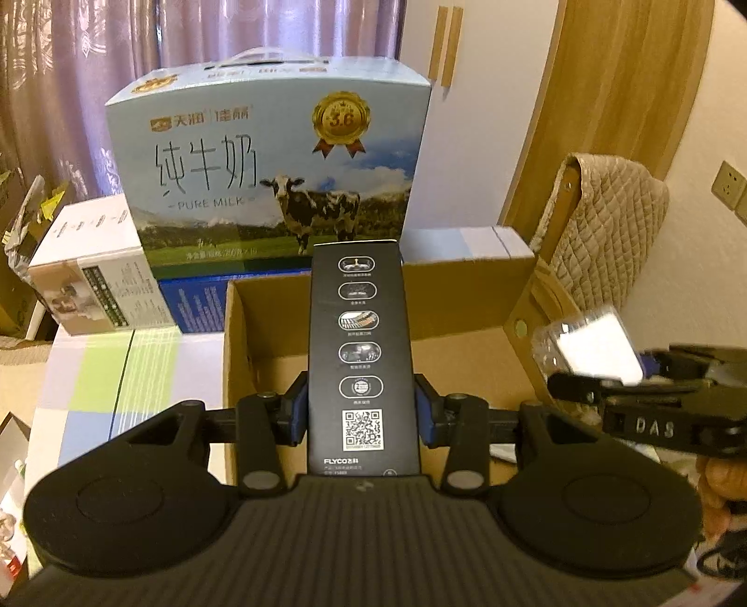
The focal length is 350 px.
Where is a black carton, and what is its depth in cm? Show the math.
Location: (362, 391)
Endpoints: (308, 359), (411, 357)
Size in pixels = sqrt((411 - 308)^2 + (359 - 357)^2) = 103 px
Physical size ≈ 4.0 cm
Depth = focal length * physical size / size in pixels = 350 * 4.0 / 103 = 13.6 cm
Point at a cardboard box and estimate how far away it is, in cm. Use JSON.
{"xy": [250, 157], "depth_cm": 26.2}
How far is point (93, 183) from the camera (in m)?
1.10
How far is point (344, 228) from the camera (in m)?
0.34
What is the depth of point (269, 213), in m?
0.31
